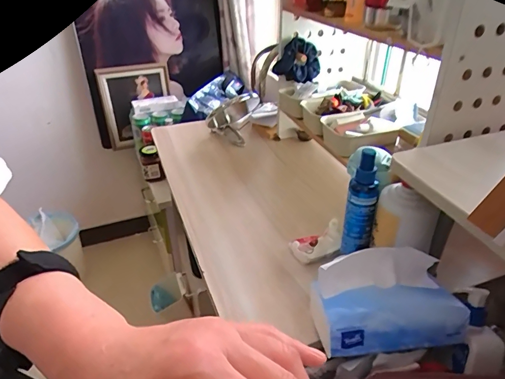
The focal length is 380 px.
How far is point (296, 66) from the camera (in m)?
0.907
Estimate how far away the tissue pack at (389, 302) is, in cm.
45.9
